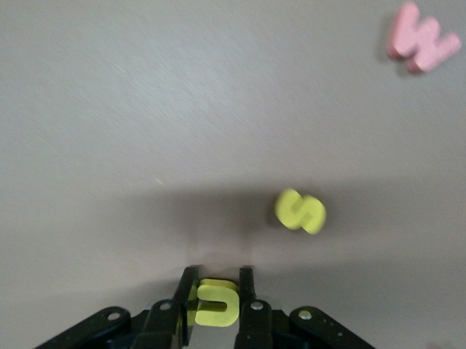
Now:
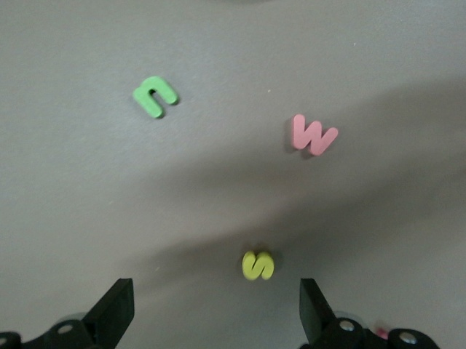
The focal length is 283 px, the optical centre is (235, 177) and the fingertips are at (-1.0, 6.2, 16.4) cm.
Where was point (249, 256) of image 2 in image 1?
[289, 193]
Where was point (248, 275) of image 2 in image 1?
[284, 218]
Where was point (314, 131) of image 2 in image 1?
[427, 34]
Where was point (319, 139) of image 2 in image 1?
[432, 48]
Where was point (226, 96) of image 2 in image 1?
out of view
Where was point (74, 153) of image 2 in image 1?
out of view
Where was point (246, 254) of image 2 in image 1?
[285, 190]
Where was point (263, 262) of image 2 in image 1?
[308, 207]
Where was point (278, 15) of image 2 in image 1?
out of view
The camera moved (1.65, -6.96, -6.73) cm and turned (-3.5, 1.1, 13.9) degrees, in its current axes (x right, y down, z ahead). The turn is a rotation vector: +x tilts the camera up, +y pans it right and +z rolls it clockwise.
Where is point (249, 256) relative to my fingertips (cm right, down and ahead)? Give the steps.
Match in image 1: (289, 193)
Lens distortion: small
With the camera's turn undone = (289, 193) rotated by (3.5, -1.1, -13.9) degrees = (284, 163)
Shift in y = 163 - 256 = -93 px
Pixels from centre = 163 - 177 = -14 px
Depth = (focal length * move down - pixels from centre * move ahead) / shift = (283 * (-6.96) - (-14) * (-6.73)) / (-93) = (-1969.68 - 94.22) / (-93) = -2063.9 / (-93) = 22.2 cm
Right of the camera = (x - centre x) * depth / focal length = (249 - 235) * 22.2 / 283 = 1.1 cm
Down from the camera = (y - centre y) * depth / focal length = (256 - 177) * 22.2 / 283 = 6.2 cm
Offset = (right, down, depth) - fingertips = (1.1, 6.2, 22.2) - (-1.0, 6.2, 16.4) = (2.1, 0.0, 5.8) cm
Between the fingers? no
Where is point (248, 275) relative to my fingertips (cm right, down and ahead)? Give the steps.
Match in image 1: (284, 218)
Lens distortion: small
With the camera's turn undone = (284, 218) rotated by (3.5, -1.1, -13.9) degrees = (284, 188)
Shift in y = 188 - 275 = -87 px
Pixels from centre = 188 - 177 = 11 px
Depth = (focal length * move down - pixels from centre * move ahead) / shift = (283 * (-6.96) - 11 * (-6.73)) / (-87) = (-1969.68 - (-74.03)) / (-87) = -1895.65 / (-87) = 21.8 cm
Right of the camera = (x - centre x) * depth / focal length = (248 - 235) * 21.8 / 283 = 1.0 cm
Down from the camera = (y - centre y) * depth / focal length = (275 - 177) * 21.8 / 283 = 7.5 cm
Offset = (right, down, depth) - fingertips = (1.0, 7.5, 21.8) - (-1.0, 6.2, 16.4) = (2.0, 1.3, 5.4) cm
Between the fingers? no
